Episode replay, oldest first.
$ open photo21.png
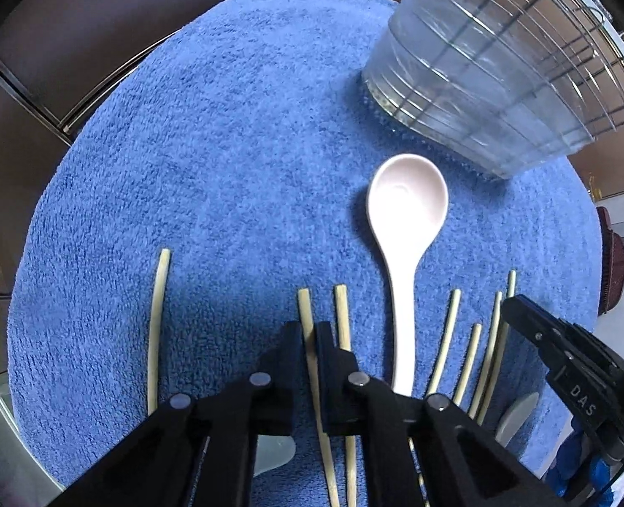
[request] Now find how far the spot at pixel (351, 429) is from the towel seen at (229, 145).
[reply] 5.2 inches
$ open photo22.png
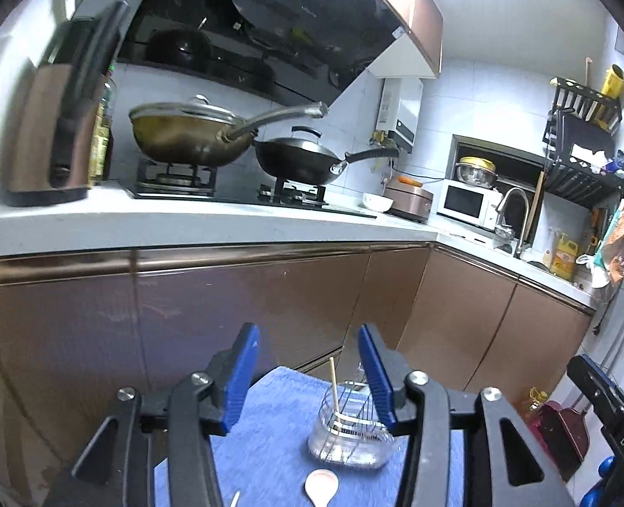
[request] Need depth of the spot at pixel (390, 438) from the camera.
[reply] 11.8 inches
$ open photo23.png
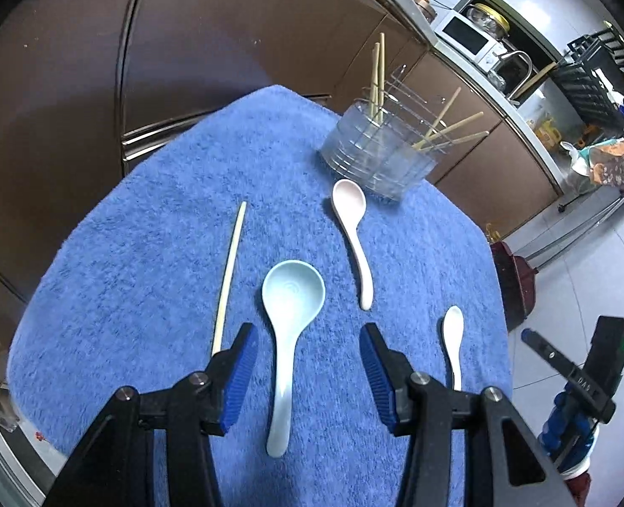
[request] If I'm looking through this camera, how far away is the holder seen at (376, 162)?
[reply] 12.3 inches
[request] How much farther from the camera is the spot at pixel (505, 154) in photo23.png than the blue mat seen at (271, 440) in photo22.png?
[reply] 20.7 inches
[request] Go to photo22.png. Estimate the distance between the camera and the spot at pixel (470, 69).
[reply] 50.8 inches
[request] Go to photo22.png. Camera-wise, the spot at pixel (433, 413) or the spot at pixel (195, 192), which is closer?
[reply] the spot at pixel (433, 413)
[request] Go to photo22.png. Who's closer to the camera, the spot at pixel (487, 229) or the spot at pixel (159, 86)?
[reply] the spot at pixel (159, 86)
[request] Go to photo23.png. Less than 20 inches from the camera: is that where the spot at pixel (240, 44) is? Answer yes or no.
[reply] yes
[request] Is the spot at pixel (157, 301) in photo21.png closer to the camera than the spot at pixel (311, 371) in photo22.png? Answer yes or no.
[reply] yes
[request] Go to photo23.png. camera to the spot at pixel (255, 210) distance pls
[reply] 9.6 inches
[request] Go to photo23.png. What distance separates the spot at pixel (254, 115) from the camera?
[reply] 13.0 inches
